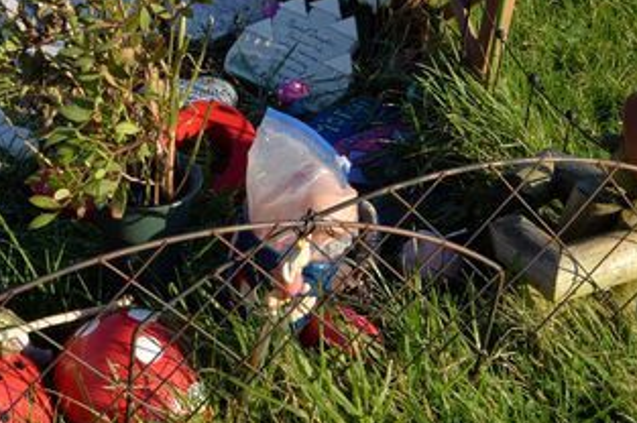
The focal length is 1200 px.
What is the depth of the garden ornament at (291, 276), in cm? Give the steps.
Opposite edges: (307, 237), (278, 318)
Physical span ~ 18.3 cm
Apparent span = sqrt((307 - 278)**2 + (318 - 237)**2) = 86 px
Distance = focal length * physical span / apparent span = 1200 * 18.3 / 86 = 255.3 cm
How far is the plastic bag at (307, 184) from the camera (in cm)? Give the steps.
Opposite edges: (282, 112), (282, 254)
Physical span ~ 32.4 cm
Apparent span = 254 - 112 = 142 px
Distance = focal length * physical span / apparent span = 1200 * 32.4 / 142 = 273.8 cm
